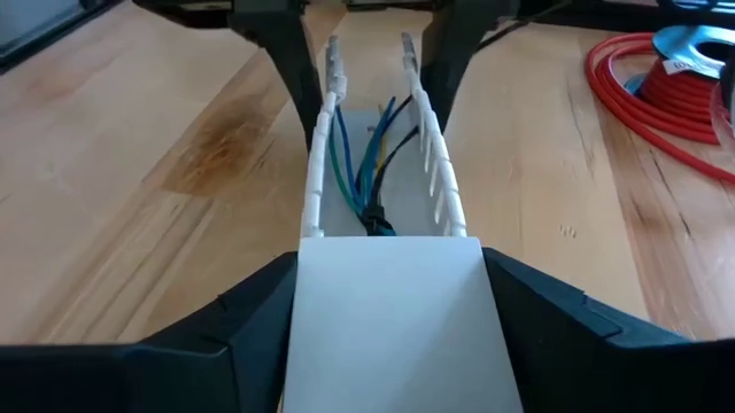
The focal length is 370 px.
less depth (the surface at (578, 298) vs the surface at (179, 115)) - The surface at (578, 298)
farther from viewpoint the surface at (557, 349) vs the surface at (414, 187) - The surface at (414, 187)
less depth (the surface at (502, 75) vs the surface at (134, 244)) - The surface at (134, 244)
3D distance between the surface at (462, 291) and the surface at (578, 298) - 2.5 centimeters
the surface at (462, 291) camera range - 9.0 centimeters
